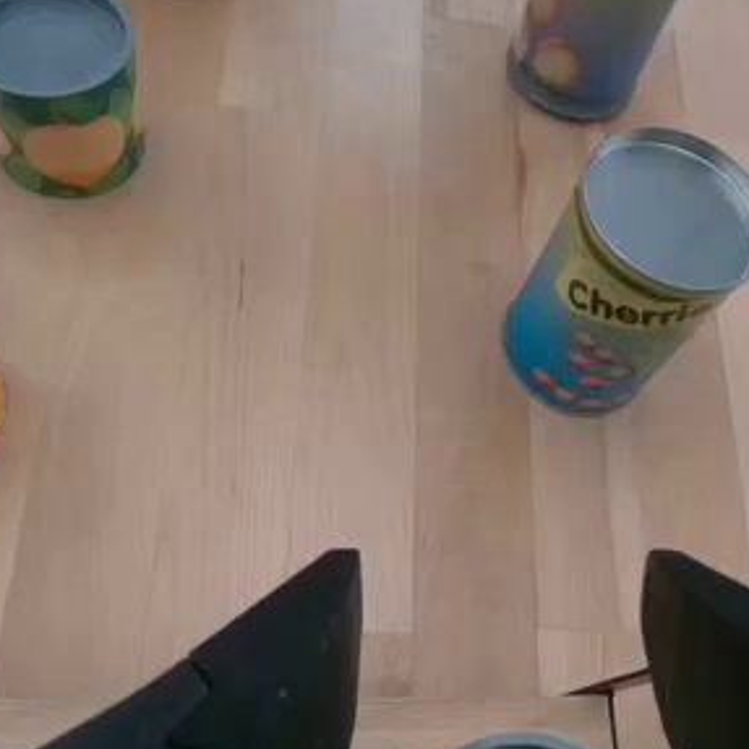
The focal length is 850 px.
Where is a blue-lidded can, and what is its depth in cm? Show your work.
Location: (583, 48)
Endpoints: (510, 53), (648, 53)
Size in pixels = 648 − 510 = 138 px
Actual size ≈ 6.7 cm
Distance from the camera = focal length × actual size / size in pixels = 850 × 6.7 / 138 = 41.3 cm
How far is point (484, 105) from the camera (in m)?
0.418
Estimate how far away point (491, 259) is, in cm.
38.1
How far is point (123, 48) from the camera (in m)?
0.317
